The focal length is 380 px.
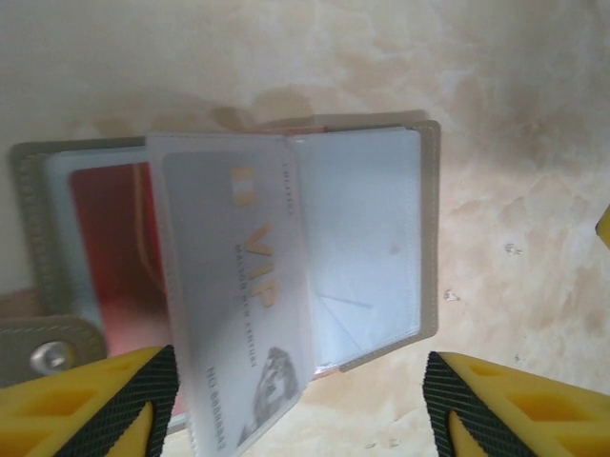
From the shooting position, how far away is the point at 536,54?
200 millimetres

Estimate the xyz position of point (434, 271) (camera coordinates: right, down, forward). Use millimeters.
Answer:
(68, 20, 187)

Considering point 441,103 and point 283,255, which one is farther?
point 441,103

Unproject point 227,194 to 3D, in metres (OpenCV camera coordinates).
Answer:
(-0.021, -0.011, 0.112)

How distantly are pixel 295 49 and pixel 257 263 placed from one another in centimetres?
8.1

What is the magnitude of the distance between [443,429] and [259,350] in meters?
0.059

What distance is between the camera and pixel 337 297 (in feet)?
0.506

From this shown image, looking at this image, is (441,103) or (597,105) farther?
(597,105)

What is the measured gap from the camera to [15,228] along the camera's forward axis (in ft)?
0.355

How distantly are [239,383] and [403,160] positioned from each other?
11.2 centimetres

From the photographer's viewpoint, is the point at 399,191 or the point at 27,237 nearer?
the point at 27,237

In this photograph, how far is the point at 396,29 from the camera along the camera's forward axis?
0.520 ft

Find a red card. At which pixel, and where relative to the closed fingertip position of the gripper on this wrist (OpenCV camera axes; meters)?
[110, 248], offset (-0.059, -0.029, 0.021)

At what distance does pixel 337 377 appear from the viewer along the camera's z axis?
16.8 cm

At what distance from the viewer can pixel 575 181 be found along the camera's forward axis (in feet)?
0.763

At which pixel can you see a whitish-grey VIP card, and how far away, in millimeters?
[239, 305], 115 millimeters

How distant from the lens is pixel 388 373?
0.597 ft

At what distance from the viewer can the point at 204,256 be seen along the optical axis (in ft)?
0.346

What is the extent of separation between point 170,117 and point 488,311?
19.2cm
